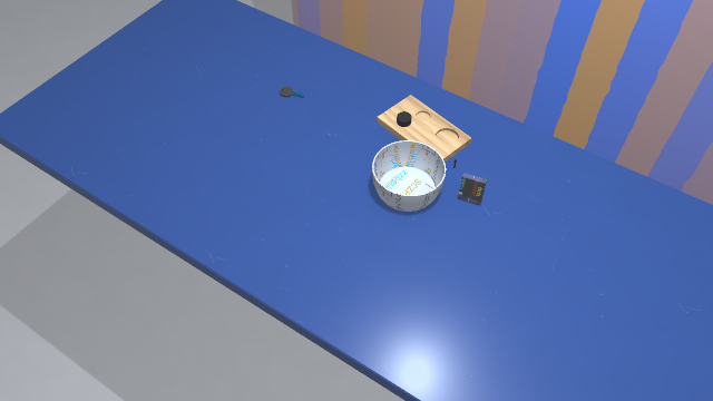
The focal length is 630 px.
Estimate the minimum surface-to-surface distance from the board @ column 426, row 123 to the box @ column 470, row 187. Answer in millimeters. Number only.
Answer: 66
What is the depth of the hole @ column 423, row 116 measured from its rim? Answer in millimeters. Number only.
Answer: 4
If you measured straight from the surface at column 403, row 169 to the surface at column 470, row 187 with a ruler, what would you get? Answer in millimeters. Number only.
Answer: 127
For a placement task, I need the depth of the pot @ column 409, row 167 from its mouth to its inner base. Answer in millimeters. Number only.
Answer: 52
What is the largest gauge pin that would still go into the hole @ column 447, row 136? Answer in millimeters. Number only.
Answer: 41
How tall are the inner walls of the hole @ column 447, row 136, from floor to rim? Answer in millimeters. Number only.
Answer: 6
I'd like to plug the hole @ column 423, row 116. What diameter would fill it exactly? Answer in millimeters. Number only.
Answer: 27
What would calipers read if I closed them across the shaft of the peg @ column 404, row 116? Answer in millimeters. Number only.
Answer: 26
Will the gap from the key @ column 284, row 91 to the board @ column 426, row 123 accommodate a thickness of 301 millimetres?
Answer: No
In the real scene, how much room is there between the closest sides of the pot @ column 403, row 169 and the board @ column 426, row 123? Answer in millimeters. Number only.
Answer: 16
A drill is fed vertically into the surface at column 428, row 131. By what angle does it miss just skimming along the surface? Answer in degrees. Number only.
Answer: 90
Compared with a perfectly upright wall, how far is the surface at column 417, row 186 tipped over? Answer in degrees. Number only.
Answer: 90
